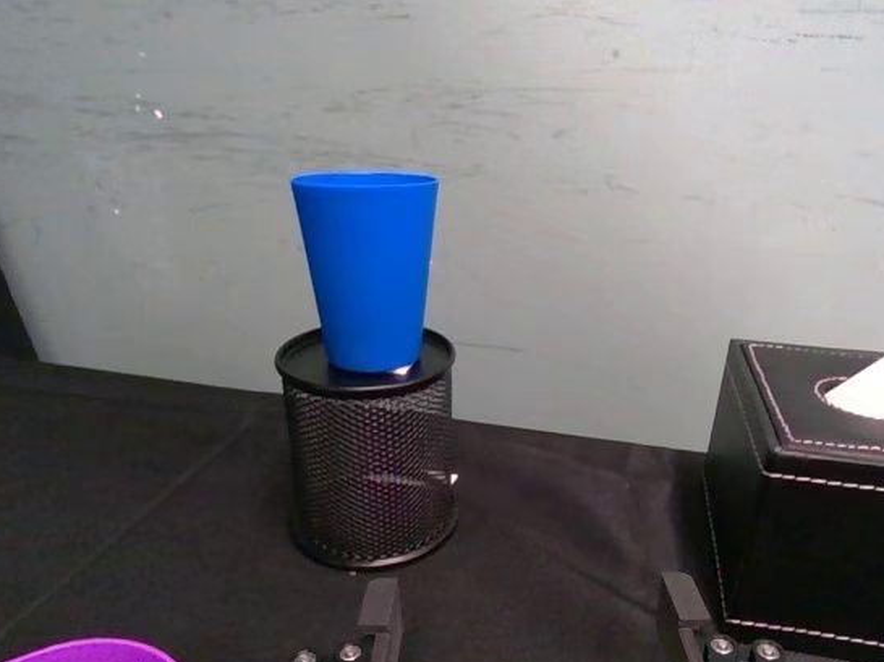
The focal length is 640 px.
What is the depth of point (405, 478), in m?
0.290
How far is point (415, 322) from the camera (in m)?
0.283
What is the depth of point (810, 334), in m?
0.626
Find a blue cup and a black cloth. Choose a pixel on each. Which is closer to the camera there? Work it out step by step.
Blue cup: pixel (366, 224), depth ≈ 25.1 cm
Black cloth: pixel (130, 504), depth ≈ 34.9 cm
Depths: 25.1 < 34.9
Answer: blue cup
